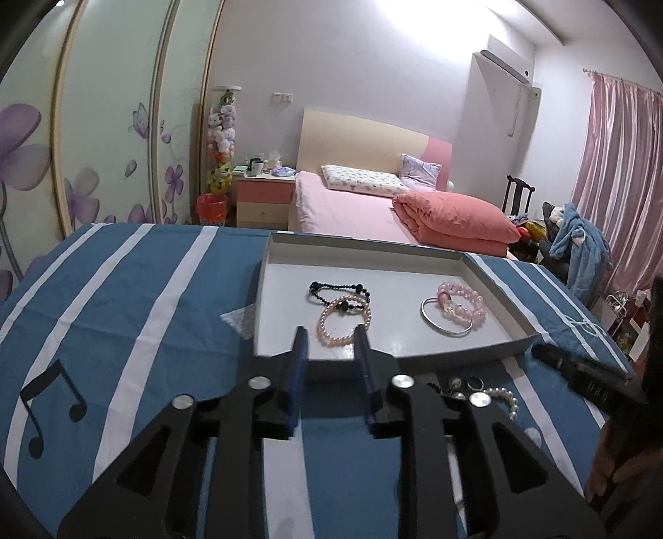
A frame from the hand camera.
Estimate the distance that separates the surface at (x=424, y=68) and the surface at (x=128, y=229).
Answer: 259 cm.
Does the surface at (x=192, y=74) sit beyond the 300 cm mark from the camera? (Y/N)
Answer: N.
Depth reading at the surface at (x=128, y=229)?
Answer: 35 cm.
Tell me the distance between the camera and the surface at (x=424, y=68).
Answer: 172 cm.
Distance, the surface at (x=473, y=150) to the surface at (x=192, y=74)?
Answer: 271 cm.
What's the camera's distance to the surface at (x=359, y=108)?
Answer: 189 cm.
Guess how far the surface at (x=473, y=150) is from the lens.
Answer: 222 cm.
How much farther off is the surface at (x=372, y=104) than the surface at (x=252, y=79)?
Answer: 28 cm.
